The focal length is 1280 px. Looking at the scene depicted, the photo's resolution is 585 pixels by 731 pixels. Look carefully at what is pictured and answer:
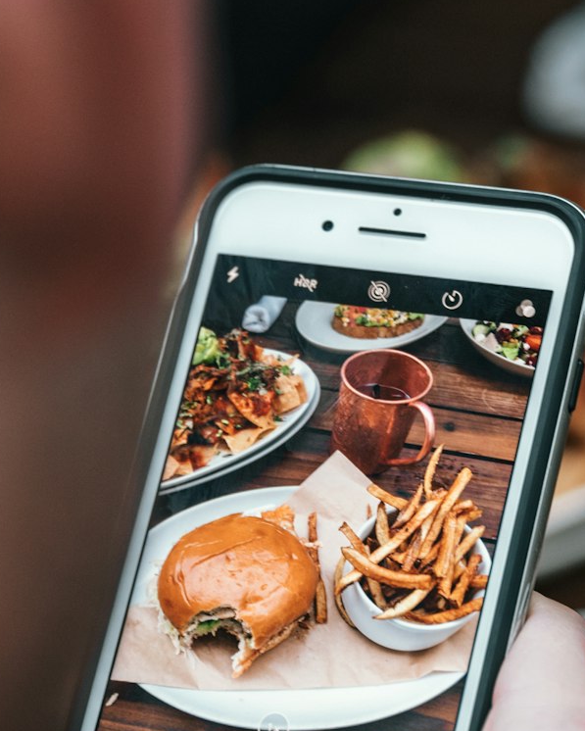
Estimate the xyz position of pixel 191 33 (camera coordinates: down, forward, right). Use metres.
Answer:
(-0.14, 0.54, -0.04)

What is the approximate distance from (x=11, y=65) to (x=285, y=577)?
241 mm

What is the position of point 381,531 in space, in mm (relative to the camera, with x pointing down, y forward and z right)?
(44, 338, 24)

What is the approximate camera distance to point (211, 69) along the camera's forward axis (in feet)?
3.40

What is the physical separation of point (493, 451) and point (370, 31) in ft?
2.91

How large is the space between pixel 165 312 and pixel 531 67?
0.77 metres

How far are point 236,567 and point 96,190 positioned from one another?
0.18 meters

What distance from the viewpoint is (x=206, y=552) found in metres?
0.35

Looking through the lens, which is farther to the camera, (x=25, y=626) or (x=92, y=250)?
(x=92, y=250)

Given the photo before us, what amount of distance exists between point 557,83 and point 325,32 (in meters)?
0.25

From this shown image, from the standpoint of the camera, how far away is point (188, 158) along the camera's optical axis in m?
0.51

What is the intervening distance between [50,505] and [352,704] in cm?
10

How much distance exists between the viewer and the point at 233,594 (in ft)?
1.10

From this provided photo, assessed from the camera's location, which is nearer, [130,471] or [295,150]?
[130,471]

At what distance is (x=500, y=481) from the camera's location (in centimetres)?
34

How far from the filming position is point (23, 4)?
50 cm

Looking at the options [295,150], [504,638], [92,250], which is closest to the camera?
[504,638]

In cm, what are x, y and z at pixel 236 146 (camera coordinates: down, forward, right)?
(-18, 107, -5)

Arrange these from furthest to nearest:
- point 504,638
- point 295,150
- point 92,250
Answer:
point 295,150 > point 92,250 > point 504,638

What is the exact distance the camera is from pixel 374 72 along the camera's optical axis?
1.12 metres

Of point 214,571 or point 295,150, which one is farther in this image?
point 295,150

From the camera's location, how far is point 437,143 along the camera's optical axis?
39.9 inches

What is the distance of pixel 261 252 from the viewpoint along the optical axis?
0.38 m
